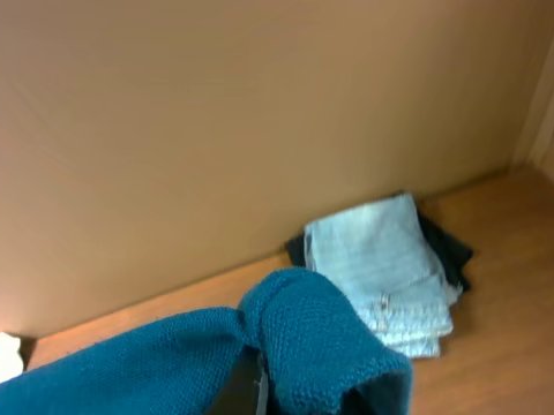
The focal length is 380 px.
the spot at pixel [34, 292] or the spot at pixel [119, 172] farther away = The spot at pixel [34, 292]
